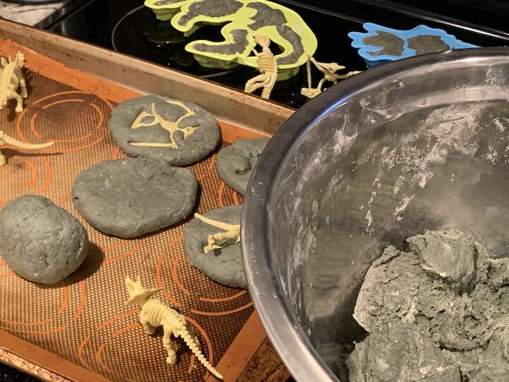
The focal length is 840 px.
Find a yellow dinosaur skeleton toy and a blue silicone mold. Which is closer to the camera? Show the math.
Yellow dinosaur skeleton toy: pixel (163, 125), depth ~ 70.1 cm
Blue silicone mold: pixel (401, 34), depth ~ 77.6 cm
Comparison: 70.1 < 77.6
Closer to the camera: yellow dinosaur skeleton toy
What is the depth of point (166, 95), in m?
0.732
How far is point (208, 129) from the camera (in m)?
0.700
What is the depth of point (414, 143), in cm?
50.4
